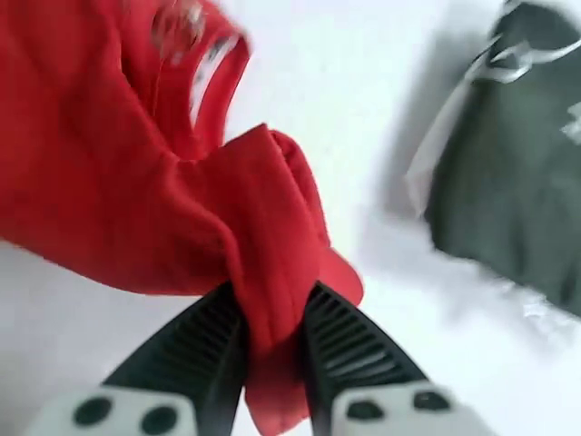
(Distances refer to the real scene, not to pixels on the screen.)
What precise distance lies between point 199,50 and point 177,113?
0.110 ft

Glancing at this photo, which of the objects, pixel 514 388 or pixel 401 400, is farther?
pixel 514 388

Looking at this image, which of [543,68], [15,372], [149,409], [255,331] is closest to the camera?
[149,409]

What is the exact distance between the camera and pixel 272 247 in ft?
0.38

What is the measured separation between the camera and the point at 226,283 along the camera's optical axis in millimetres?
123

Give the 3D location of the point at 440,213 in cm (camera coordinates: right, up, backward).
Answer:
(7.3, 0.3, -21.3)

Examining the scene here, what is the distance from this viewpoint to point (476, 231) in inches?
8.22

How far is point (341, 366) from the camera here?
0.292ft

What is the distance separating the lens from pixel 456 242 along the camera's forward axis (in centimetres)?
20.7

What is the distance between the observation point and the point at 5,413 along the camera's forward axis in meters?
0.19

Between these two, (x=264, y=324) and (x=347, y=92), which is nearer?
(x=264, y=324)

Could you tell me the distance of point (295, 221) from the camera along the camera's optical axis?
0.383 ft

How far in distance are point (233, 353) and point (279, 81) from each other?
177 millimetres

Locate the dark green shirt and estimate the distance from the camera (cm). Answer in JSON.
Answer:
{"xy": [508, 154], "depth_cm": 21.7}

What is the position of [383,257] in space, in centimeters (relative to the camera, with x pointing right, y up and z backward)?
(4.9, -2.3, -24.1)

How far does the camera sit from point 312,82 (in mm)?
241

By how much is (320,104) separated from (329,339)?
0.17 m

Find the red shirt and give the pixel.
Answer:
(91, 182)

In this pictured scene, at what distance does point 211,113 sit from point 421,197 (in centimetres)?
12.3
